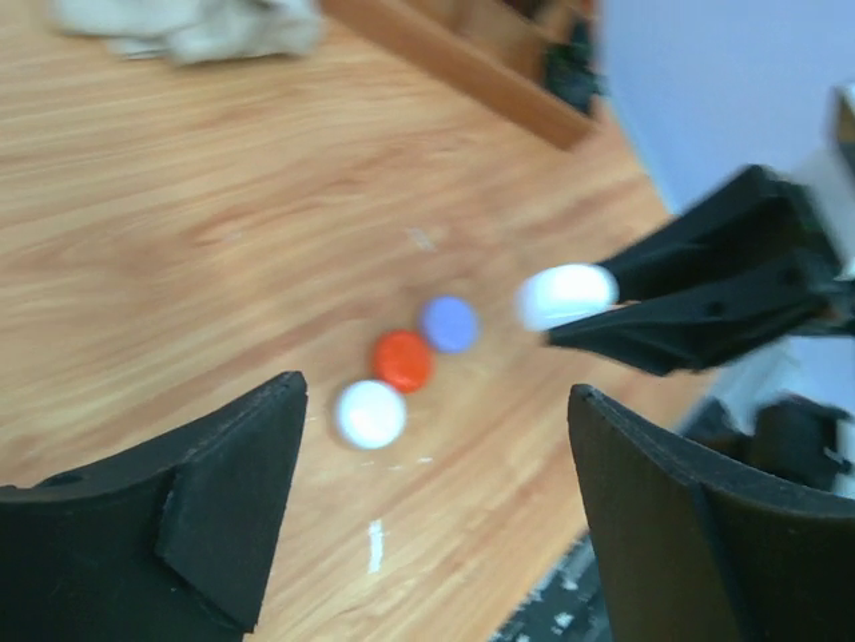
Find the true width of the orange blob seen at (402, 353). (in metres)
0.047 metres.

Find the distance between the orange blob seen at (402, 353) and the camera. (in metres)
0.393 metres.

